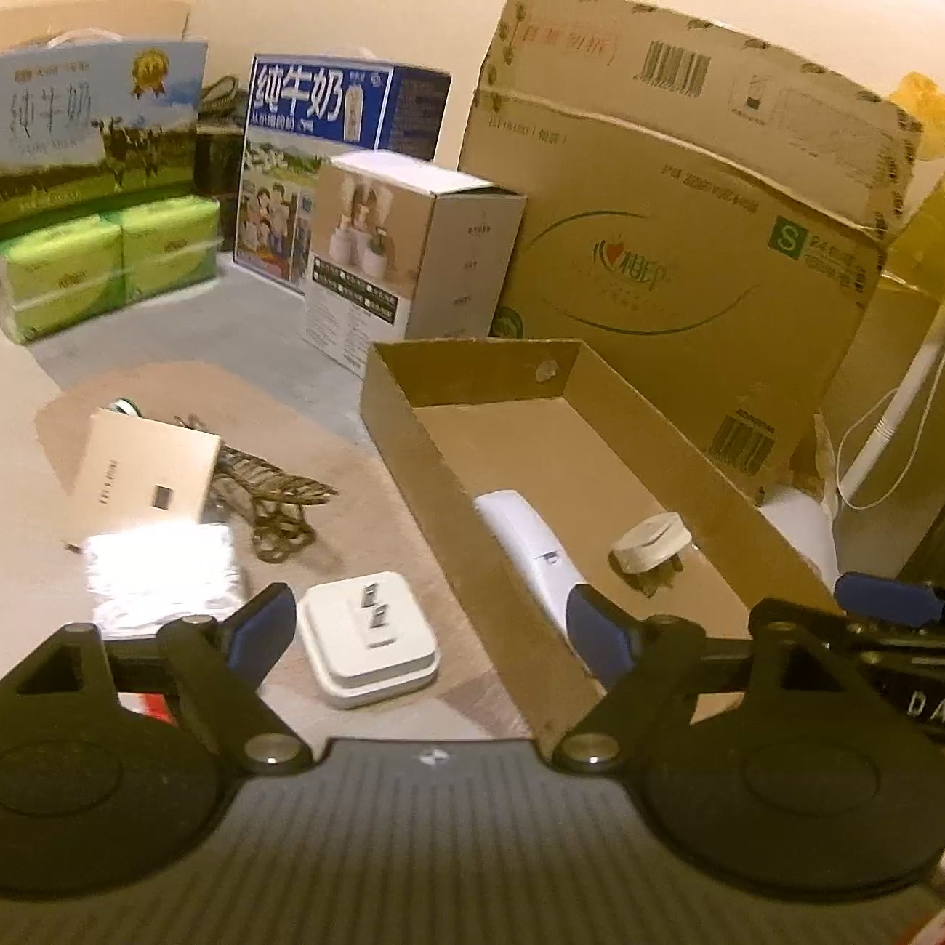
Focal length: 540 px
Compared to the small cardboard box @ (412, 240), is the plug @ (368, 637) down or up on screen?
down
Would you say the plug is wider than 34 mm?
yes
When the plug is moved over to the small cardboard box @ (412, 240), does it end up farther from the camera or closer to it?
farther
